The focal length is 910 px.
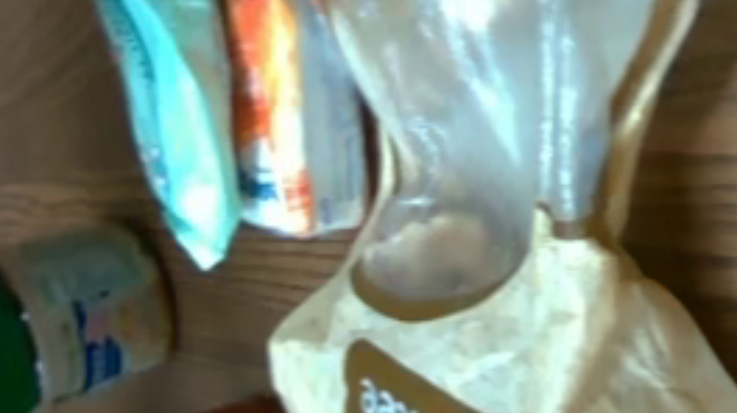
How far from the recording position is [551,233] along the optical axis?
0.17 meters

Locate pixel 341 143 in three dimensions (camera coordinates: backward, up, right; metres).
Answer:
(-0.252, 0.017, -0.007)

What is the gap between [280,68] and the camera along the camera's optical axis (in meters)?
0.25

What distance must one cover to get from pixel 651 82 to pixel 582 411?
0.208 ft

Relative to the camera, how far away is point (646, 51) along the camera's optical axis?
0.16m

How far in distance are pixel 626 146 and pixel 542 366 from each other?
0.149 ft

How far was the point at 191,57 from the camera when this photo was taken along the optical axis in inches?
10.08

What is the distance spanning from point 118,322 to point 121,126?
0.08 m

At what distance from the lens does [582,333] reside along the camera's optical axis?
16.5cm

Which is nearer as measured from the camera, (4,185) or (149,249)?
(149,249)

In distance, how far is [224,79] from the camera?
0.26m

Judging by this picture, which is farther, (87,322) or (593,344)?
(87,322)

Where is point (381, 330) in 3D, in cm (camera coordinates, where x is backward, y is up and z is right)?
(-21.5, -3.0, 0.3)

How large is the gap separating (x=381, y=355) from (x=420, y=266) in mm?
23

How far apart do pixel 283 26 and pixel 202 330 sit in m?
0.17

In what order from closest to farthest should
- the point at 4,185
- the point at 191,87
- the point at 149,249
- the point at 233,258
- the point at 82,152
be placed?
the point at 191,87, the point at 233,258, the point at 149,249, the point at 82,152, the point at 4,185

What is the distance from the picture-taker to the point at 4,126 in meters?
0.47

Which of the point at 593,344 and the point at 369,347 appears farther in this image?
the point at 369,347

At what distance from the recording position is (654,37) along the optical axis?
0.16 metres

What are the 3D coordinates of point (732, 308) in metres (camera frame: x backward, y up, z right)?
(-0.192, -0.022, 0.080)

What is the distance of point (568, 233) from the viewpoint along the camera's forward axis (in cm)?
16.3

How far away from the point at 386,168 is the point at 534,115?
0.08 m

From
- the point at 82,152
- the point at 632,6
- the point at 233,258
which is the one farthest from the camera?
the point at 82,152
